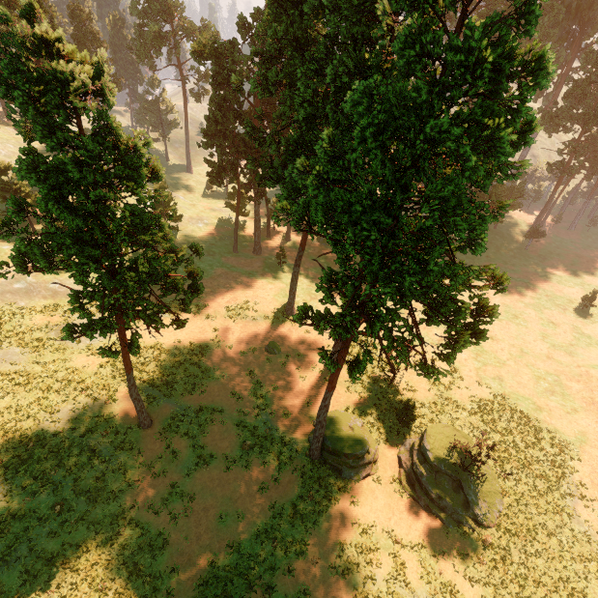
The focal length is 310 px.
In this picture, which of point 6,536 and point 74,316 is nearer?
point 6,536

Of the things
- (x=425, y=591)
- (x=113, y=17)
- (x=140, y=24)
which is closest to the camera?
(x=425, y=591)

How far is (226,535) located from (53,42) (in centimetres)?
2621

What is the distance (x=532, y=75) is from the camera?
30.0 ft

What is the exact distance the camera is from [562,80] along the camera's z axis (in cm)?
6411

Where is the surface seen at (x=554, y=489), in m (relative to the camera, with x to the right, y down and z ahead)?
(20.47, 15.30, 25.01)

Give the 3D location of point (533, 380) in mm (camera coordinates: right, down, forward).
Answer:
(26049, 9021, 34610)

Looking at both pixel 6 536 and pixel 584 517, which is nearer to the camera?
pixel 6 536

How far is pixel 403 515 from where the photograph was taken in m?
22.6

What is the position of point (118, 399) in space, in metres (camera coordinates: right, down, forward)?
(-14.99, 8.33, 25.41)

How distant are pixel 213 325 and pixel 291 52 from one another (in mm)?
25926

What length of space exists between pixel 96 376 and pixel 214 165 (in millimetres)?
28753

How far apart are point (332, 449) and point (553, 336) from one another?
36.3m

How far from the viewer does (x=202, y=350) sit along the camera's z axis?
32.0m

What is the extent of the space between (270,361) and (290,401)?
16.3 feet

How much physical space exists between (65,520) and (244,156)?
3768 cm

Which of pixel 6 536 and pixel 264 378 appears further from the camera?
pixel 264 378

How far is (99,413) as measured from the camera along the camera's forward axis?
79.5 ft

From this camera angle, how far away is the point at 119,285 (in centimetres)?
1503

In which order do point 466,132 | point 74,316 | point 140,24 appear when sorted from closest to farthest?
1. point 466,132
2. point 74,316
3. point 140,24

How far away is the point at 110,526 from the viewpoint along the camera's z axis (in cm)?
1925

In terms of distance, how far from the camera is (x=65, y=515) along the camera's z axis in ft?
61.8

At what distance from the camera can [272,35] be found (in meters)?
20.2
